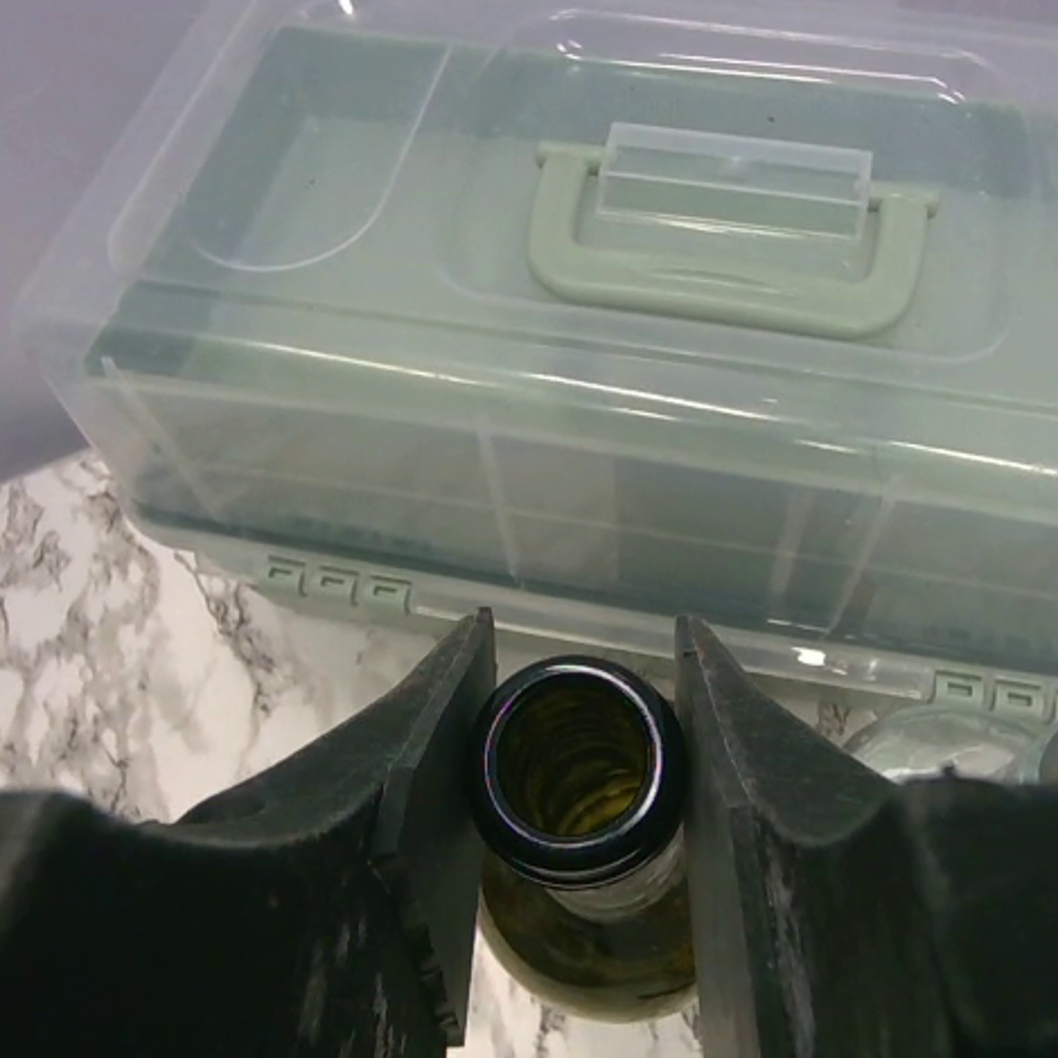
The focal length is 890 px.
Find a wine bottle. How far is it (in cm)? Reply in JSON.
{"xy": [578, 754], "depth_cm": 12.5}
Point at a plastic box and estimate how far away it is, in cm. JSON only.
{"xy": [883, 341], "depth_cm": 24.1}
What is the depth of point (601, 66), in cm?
29.4
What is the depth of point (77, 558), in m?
0.45
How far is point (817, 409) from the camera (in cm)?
23.1
